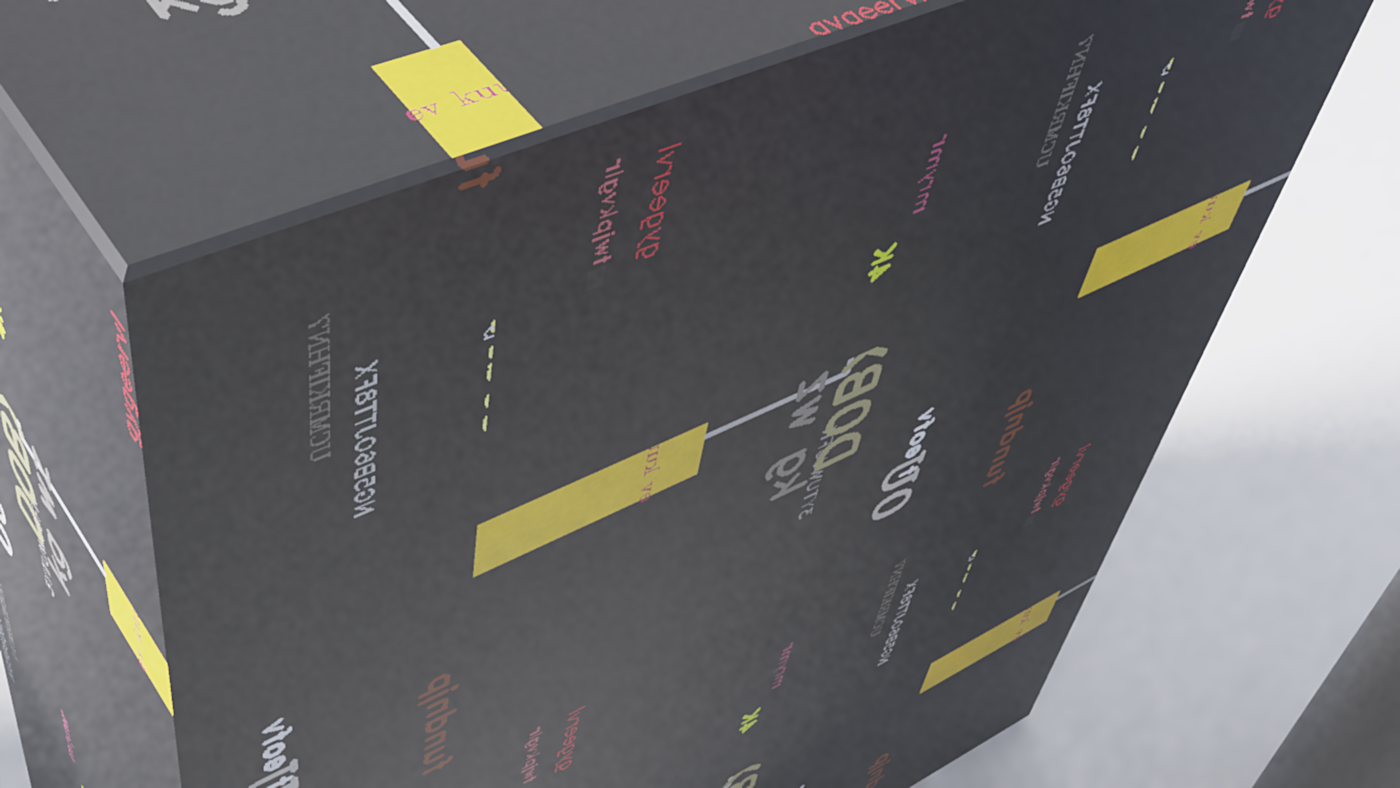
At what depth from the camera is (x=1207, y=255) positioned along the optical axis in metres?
0.253

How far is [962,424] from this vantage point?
0.792ft

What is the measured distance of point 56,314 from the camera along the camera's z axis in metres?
0.157

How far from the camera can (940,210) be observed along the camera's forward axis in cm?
20.1

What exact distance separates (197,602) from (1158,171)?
126 millimetres

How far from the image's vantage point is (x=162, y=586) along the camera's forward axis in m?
0.163

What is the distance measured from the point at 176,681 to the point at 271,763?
0.024 m

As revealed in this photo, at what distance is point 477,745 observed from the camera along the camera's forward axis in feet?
0.720

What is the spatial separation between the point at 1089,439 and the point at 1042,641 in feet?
0.203

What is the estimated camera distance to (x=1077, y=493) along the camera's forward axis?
0.284 meters

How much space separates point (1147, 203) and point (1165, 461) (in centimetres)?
17.8

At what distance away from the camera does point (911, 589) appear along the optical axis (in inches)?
10.60

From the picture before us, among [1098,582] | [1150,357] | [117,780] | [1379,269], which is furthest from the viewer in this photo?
[1379,269]

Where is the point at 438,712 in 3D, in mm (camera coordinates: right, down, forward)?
(-29, 36, 208)

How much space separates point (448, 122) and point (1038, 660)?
0.673ft

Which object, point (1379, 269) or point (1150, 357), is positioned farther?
point (1379, 269)

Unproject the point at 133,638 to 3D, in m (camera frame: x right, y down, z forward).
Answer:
(-0.055, 0.024, 0.179)

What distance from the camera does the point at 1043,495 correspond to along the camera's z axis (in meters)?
0.276

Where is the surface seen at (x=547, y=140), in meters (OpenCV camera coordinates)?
(-0.013, -0.021, 0.154)

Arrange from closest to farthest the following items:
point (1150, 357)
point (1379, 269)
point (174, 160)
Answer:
point (174, 160) → point (1150, 357) → point (1379, 269)

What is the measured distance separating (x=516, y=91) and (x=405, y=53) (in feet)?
0.034

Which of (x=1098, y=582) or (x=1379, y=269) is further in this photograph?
(x=1379, y=269)
